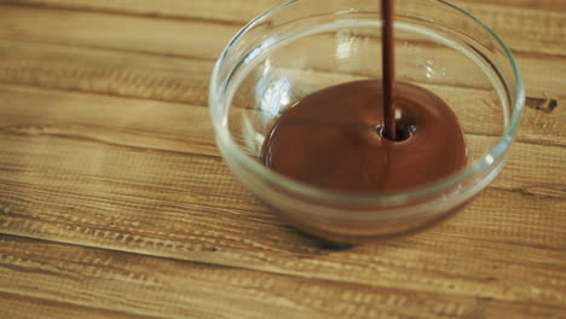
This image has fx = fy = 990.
Along its longest axis, how long is the melted chocolate at [359, 143] (inches)? A rough figure will do.
4
